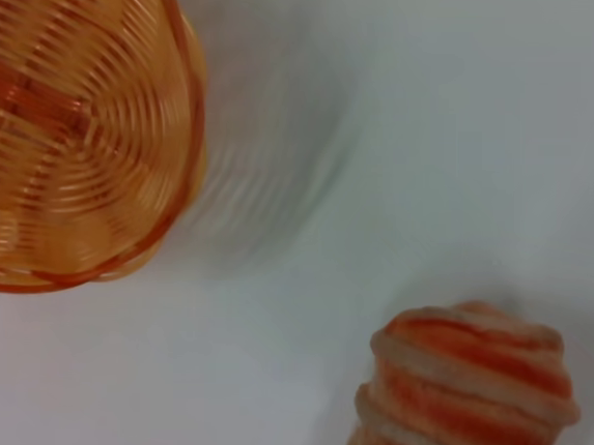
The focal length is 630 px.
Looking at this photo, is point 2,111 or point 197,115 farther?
point 2,111

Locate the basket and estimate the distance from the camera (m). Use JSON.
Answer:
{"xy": [77, 122], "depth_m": 0.216}

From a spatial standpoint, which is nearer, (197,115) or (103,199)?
(197,115)

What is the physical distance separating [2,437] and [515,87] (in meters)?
0.219

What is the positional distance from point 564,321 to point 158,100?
15.2cm

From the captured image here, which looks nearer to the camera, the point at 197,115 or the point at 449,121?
the point at 197,115

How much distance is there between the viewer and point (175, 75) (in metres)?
0.197

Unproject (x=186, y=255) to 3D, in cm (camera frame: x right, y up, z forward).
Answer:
(-3.9, -1.2, 22.5)

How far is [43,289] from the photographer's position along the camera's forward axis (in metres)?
0.182

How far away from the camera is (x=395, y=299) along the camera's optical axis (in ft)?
0.699

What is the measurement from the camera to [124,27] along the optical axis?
0.697ft

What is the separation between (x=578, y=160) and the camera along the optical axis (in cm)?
20.7

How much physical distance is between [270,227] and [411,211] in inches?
1.94

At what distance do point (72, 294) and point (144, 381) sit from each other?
0.041m

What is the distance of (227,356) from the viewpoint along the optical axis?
0.221 meters

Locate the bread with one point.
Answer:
(472, 379)

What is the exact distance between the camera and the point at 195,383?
0.222 m

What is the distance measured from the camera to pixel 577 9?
20.9 cm

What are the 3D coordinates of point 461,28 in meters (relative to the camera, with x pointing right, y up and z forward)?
(0.056, 0.067, 0.214)
